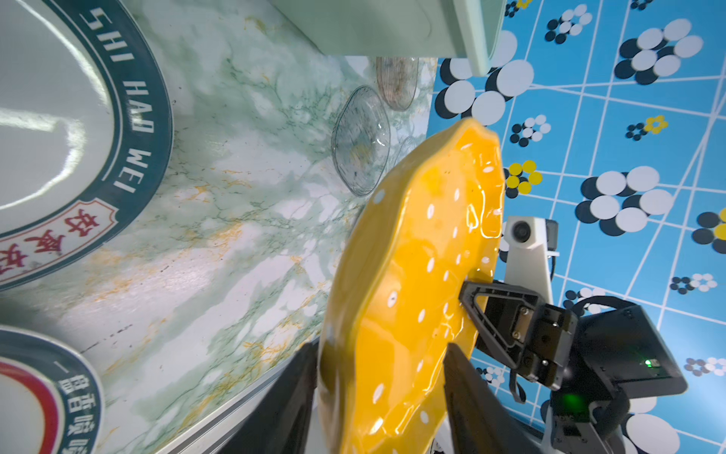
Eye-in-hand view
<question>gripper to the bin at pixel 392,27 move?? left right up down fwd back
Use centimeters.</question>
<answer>1.5 cm to the right, 12.4 cm up, 20.8 cm forward</answer>
